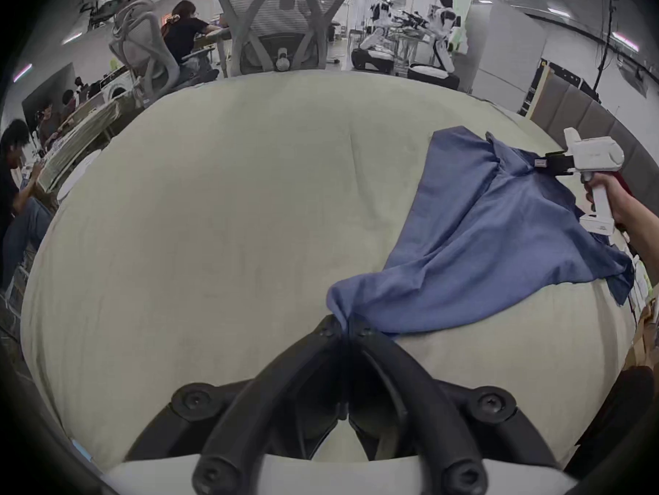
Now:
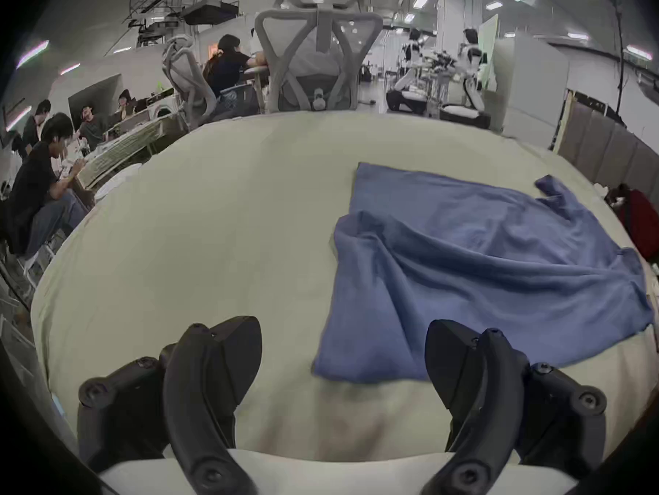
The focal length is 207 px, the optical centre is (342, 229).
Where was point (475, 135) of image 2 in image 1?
[447, 96]
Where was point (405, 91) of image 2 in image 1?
[371, 51]
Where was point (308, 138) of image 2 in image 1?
[279, 99]
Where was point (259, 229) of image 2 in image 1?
[245, 197]
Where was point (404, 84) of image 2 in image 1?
[371, 43]
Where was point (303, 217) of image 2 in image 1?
[290, 181]
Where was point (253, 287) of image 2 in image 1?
[252, 259]
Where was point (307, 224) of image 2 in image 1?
[295, 187]
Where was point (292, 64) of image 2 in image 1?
[254, 24]
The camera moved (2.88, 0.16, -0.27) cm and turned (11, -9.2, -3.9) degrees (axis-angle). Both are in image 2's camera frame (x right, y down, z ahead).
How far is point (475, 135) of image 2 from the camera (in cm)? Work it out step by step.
In image 1: (447, 96)
Lens distortion: too large to triangulate
Depth ≈ 63.5 cm
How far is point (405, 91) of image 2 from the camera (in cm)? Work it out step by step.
In image 1: (371, 51)
Lens distortion: too large to triangulate
Depth ≈ 287.9 cm
